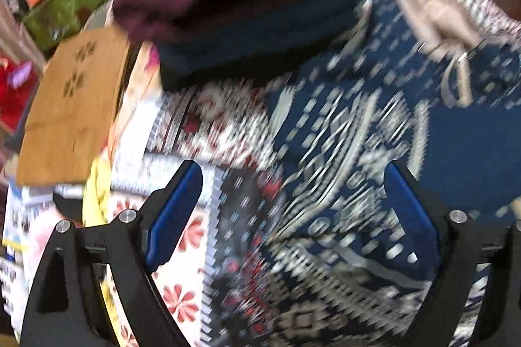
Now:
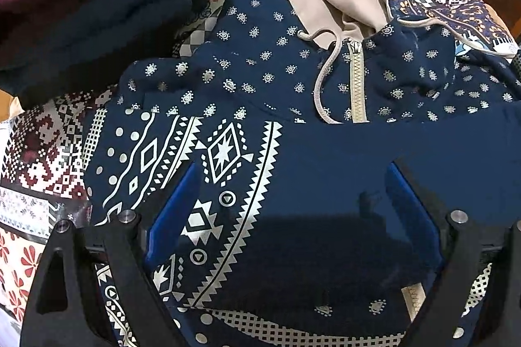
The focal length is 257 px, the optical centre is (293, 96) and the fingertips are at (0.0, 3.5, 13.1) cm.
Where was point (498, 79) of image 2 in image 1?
out of view
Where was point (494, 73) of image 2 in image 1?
out of view
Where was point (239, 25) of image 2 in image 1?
[382, 38]
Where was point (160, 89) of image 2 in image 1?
[338, 77]
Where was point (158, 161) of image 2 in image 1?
[346, 127]
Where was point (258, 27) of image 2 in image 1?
[396, 39]
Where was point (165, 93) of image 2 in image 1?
[341, 81]
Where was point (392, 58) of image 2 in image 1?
[483, 66]
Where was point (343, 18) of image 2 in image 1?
[448, 37]
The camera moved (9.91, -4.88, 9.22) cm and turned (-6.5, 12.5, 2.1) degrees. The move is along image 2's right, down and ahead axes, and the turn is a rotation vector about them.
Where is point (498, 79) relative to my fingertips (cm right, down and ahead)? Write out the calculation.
Same point in image 1: out of view, so can't triangulate
Depth by eye ≈ 21.8 cm
Right of the camera ≈ 22.9 cm
Down from the camera ≈ -1.9 cm
Offset = (right, down, depth) − fingertips = (22.9, -1.9, 21.8) − (0.0, 3.5, 13.1) = (22.9, -5.4, 8.7) cm
Between the fingers? no
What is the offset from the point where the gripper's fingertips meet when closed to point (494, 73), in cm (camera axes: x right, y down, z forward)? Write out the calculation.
Same point in image 1: out of view, so can't triangulate
Depth by eye ≈ 22.3 cm
Right of the camera ≈ 22.7 cm
Down from the camera ≈ -2.6 cm
Offset = (right, down, depth) − fingertips = (22.7, -2.6, 22.3) − (0.0, 3.5, 13.1) = (22.7, -6.1, 9.2) cm
Between the fingers? no
